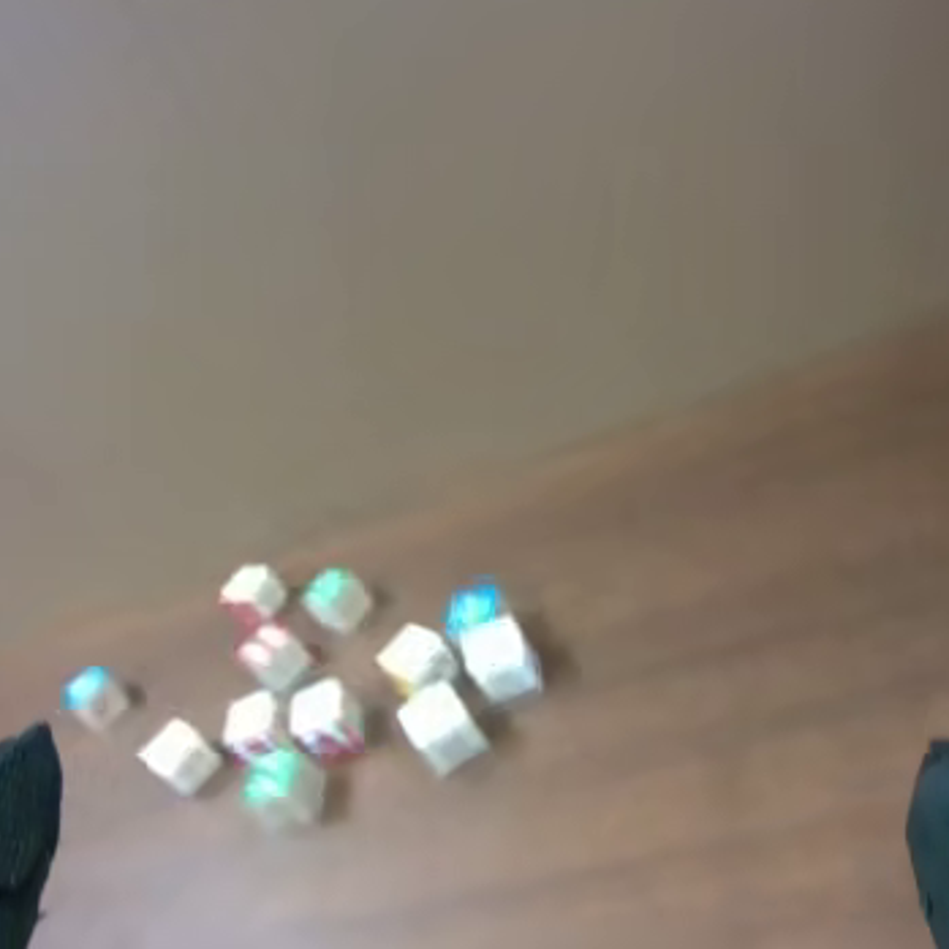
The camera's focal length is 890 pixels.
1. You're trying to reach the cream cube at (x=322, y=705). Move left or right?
left
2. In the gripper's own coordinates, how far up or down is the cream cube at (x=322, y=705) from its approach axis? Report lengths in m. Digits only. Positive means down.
0.269
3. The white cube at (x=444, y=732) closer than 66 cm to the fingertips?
yes
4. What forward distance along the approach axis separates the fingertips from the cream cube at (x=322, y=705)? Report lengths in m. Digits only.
0.329
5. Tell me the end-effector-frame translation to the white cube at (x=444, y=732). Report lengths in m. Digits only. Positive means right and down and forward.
(-0.024, 0.246, 0.281)
